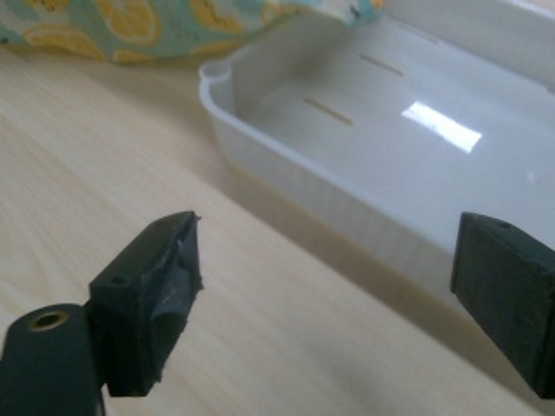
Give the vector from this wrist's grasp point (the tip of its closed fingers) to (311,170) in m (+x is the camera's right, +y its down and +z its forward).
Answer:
(0.001, -0.022, 0.042)

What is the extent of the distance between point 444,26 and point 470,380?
0.245 meters

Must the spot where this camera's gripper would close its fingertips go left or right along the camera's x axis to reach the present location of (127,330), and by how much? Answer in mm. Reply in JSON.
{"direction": "left", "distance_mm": 39}

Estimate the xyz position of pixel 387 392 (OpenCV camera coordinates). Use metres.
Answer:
(0.042, 0.071, 0.143)

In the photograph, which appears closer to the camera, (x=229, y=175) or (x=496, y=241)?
(x=496, y=241)

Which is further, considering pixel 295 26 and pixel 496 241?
pixel 295 26

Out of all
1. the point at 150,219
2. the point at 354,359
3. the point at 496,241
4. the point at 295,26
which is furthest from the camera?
the point at 295,26

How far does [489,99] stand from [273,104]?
14.3cm

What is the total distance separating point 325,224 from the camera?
183 mm

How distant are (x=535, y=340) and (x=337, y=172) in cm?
14.4

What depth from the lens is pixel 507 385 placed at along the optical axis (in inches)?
5.67

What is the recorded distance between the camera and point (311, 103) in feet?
0.771

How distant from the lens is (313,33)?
24.3 cm

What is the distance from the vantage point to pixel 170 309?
0.079m

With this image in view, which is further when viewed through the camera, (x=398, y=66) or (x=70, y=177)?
(x=398, y=66)

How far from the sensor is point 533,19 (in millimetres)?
239

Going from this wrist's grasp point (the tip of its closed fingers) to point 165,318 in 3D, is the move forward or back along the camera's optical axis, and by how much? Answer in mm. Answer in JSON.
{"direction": "back", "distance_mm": 36}

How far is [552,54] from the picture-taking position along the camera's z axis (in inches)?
9.58

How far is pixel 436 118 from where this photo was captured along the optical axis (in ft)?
0.757

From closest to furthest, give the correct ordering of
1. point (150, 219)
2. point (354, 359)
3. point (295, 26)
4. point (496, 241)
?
point (496, 241)
point (354, 359)
point (150, 219)
point (295, 26)

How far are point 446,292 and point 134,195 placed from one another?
0.504 feet

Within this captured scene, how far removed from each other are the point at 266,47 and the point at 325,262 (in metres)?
0.124

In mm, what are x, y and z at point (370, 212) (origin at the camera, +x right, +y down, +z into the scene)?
(37, 2, 148)

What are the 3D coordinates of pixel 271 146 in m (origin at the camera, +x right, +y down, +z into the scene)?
(-0.002, -0.026, 0.162)

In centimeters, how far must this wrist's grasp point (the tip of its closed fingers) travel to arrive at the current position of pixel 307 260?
6.4

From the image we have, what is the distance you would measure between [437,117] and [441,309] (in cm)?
12.7

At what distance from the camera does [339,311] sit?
0.160 m
